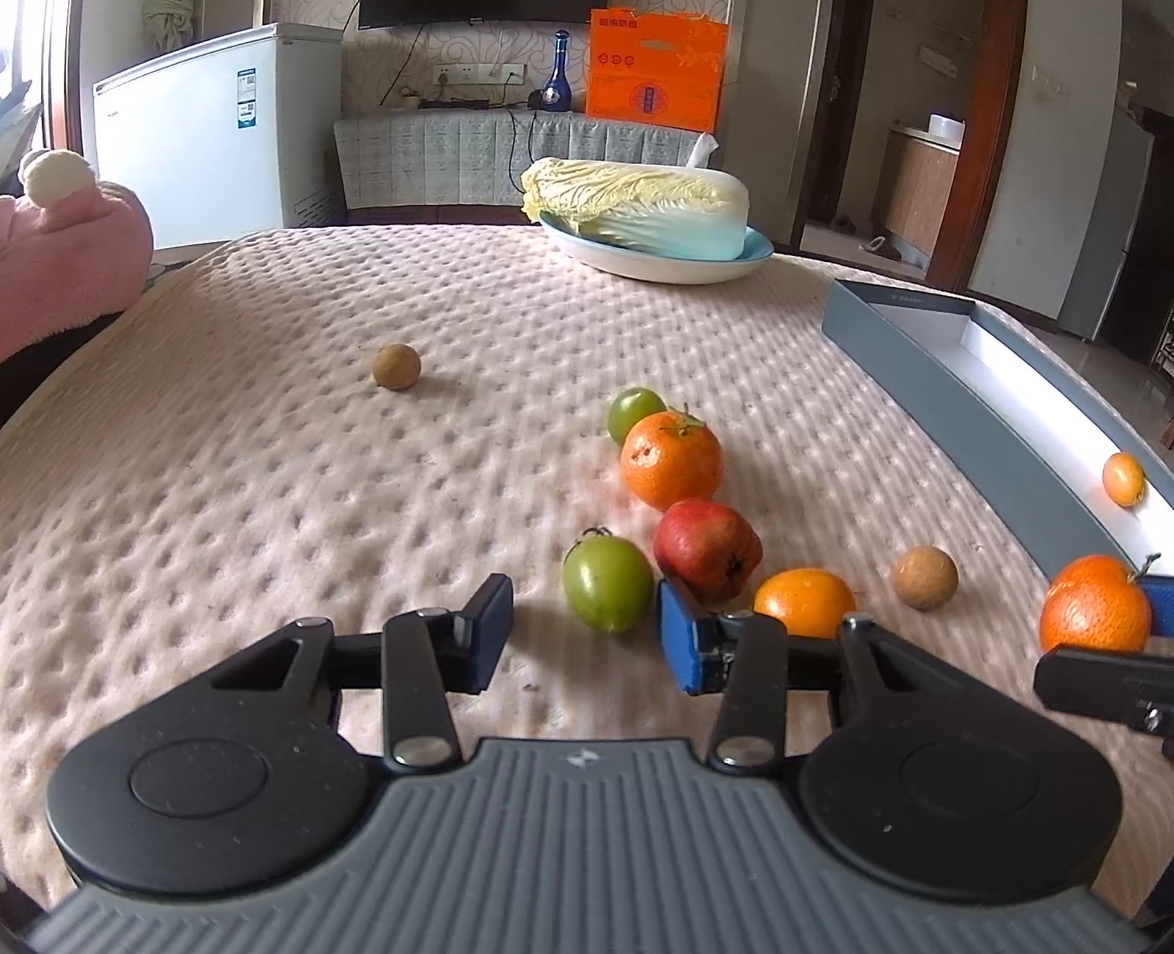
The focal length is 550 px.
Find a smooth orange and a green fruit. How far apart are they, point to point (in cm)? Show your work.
Smooth orange: at (670, 459), depth ≈ 19.6 cm
Green fruit: at (605, 571), depth ≈ 15.5 cm
Offset in the image plane ≈ 4.1 cm
Depth offset = 19.6 − 15.5 = 4.1 cm
Total distance = √(offset in the image plane² + depth offset²) = √(4.1² + 4.1²) = 5.8 cm
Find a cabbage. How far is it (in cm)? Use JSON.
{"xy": [662, 210], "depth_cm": 40.0}
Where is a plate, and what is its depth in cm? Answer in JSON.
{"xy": [642, 266], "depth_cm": 38.0}
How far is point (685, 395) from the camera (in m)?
0.281
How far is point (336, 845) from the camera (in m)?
0.042
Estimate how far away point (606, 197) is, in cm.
40.8
